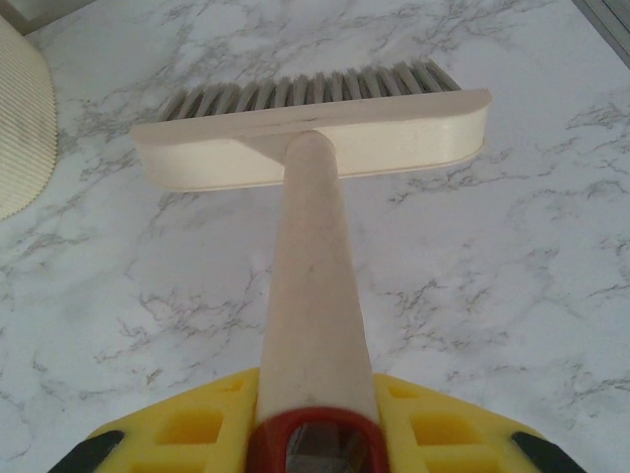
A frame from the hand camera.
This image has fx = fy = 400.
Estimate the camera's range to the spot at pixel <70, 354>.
~0.313 meters
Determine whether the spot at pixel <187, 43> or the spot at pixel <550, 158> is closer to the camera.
the spot at pixel <550, 158>
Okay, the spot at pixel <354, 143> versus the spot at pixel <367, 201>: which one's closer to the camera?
the spot at pixel <354, 143>
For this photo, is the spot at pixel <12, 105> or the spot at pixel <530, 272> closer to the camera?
the spot at pixel <530, 272>
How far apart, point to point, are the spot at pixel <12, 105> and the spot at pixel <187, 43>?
~0.158 meters
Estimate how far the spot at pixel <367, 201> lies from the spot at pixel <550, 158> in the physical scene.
~0.136 meters
